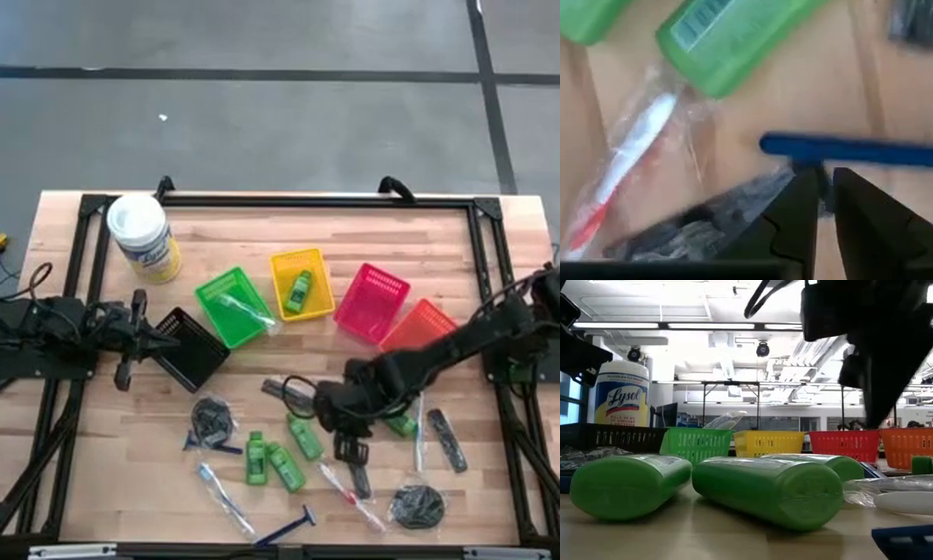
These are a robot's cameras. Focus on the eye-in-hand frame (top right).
measured fingertip distance to the blue razor at (913, 154): 4.8 centimetres.
